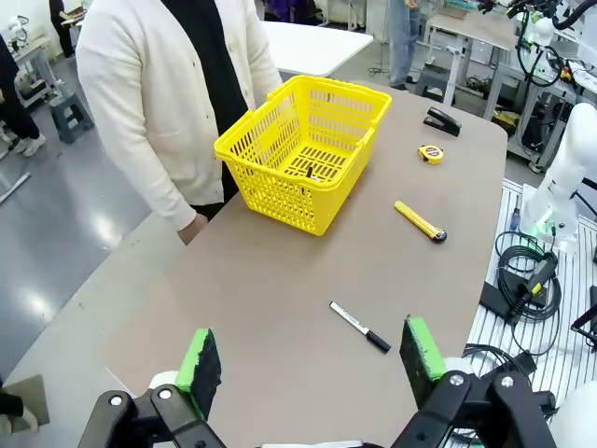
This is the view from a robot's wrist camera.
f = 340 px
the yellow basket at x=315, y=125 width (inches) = 11
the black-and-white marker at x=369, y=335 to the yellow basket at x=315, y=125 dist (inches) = 22
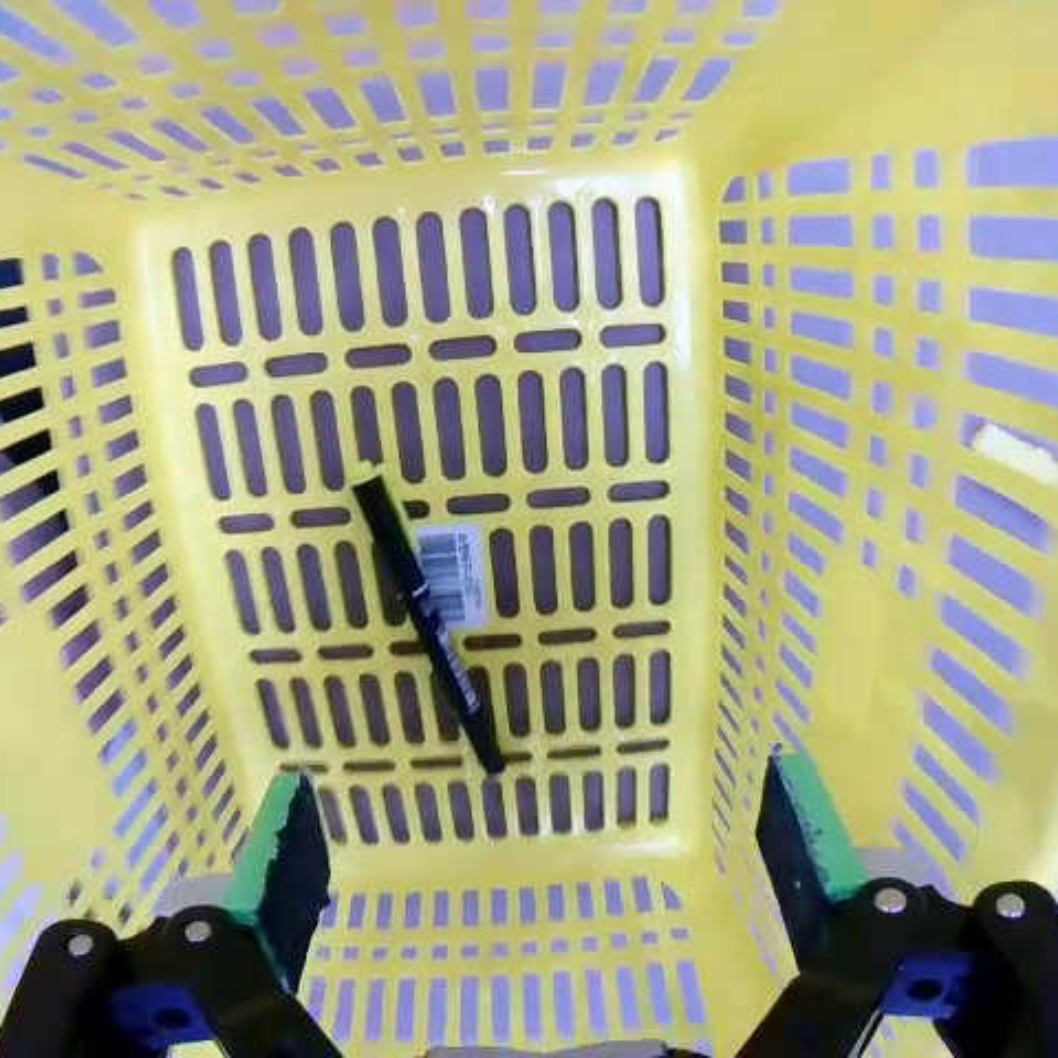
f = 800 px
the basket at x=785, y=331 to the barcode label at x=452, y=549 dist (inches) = 5
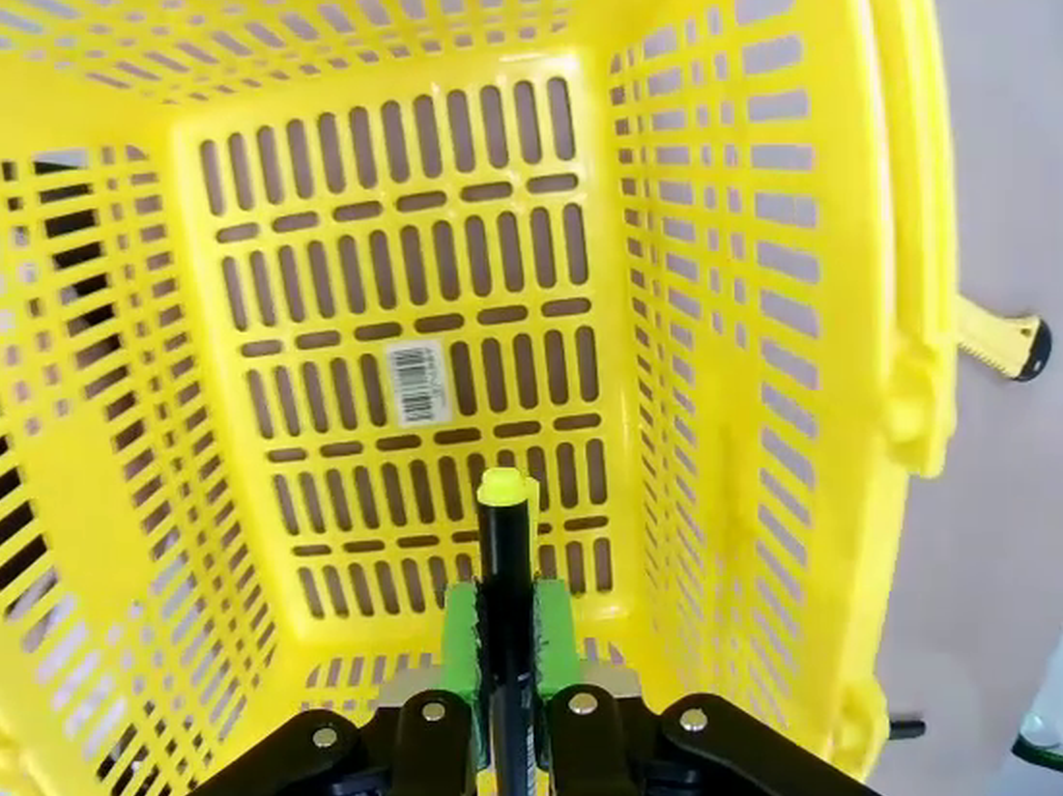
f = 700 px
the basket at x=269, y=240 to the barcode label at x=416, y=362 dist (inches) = 3
